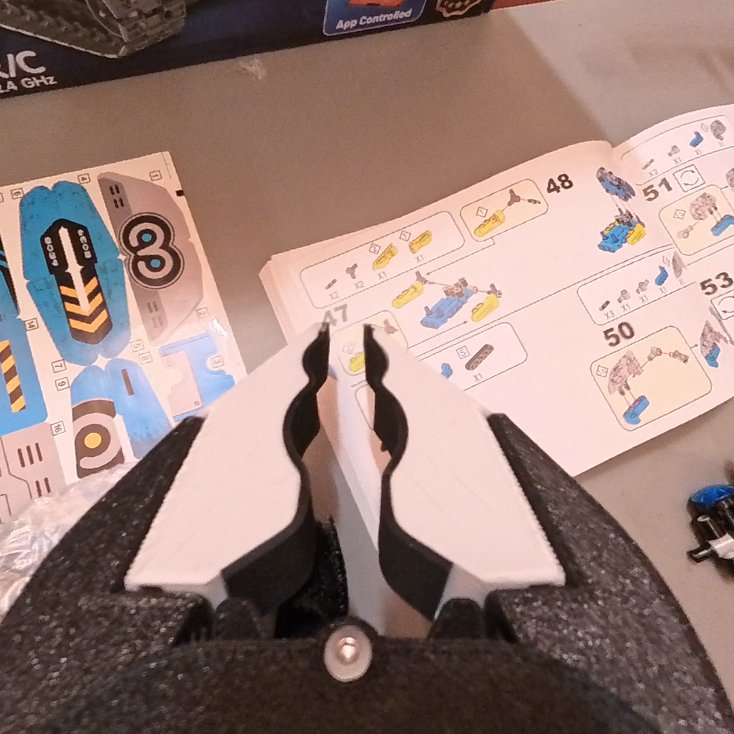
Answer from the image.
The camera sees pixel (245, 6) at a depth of 0.182 meters.
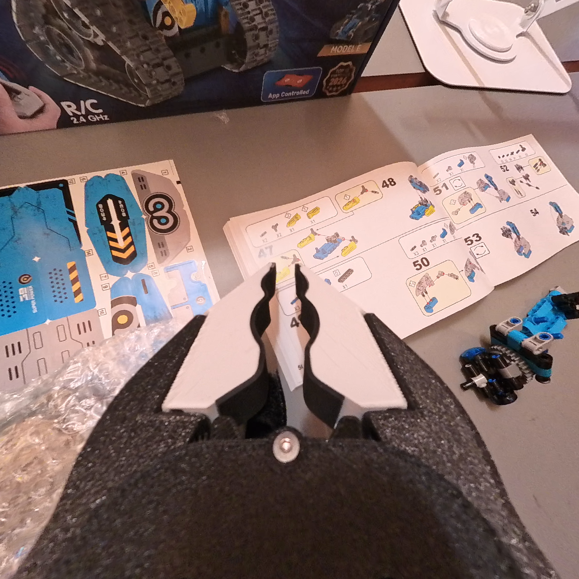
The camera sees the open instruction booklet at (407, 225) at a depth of 0.188 meters.
